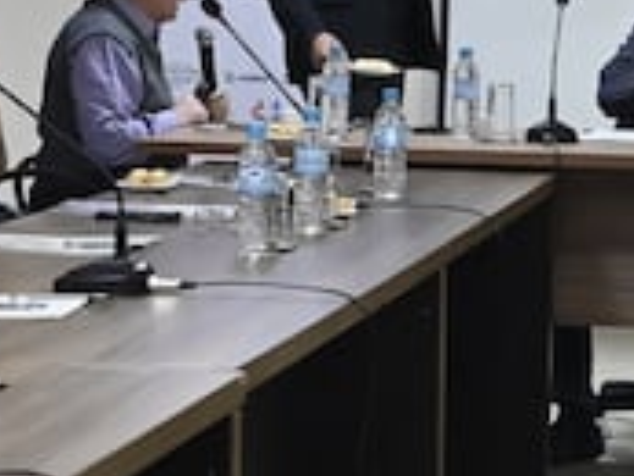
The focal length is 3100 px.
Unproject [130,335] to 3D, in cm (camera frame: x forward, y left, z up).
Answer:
(360, 22, -11)

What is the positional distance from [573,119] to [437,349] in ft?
11.5

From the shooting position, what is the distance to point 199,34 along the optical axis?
7.65 metres

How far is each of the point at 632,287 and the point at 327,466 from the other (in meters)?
1.63

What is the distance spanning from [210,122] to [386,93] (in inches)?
25.8

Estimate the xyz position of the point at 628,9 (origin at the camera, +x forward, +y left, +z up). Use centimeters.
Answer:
(828, -83, 61)

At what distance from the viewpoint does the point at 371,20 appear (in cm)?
709

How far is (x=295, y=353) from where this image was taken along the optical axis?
11.9 feet

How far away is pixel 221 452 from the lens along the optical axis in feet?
10.7

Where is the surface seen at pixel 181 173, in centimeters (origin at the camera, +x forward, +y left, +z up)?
(606, 27, 13)

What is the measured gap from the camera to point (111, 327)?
3673 mm

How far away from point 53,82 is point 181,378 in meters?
3.09

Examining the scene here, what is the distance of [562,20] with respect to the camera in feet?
27.1

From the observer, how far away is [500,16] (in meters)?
8.34

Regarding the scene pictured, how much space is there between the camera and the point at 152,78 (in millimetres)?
6406

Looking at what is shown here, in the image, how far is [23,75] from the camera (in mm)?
8766
